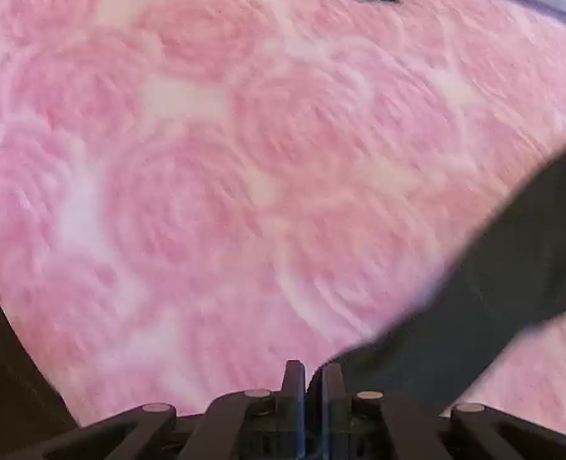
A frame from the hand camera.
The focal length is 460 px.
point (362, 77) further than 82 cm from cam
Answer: No
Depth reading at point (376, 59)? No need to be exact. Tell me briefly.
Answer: 45 cm from the camera.
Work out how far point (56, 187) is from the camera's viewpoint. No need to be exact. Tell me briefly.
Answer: Somewhere near 33 cm.
